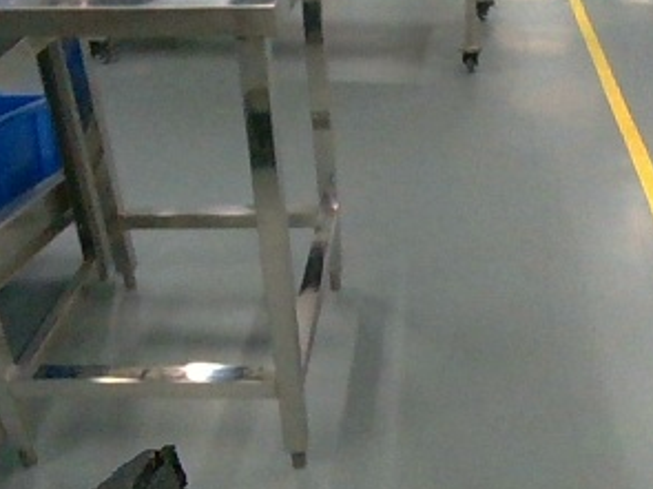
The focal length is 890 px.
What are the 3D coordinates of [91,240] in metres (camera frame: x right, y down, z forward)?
(-0.501, -0.007, 2.026)

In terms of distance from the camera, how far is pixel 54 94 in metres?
1.837

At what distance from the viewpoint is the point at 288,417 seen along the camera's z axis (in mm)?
1458

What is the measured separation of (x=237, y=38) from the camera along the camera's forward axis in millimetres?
1147

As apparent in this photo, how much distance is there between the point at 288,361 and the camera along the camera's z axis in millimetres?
1397

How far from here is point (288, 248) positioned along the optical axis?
4.321 feet

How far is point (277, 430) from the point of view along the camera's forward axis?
1611mm

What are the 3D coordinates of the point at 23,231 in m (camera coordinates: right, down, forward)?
(-0.575, -0.023, 1.812)

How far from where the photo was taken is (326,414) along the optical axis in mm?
1639

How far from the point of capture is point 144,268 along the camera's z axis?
216.1cm

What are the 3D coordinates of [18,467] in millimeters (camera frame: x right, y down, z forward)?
(-516, 382, 1585)

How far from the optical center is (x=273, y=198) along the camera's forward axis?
4.126 feet
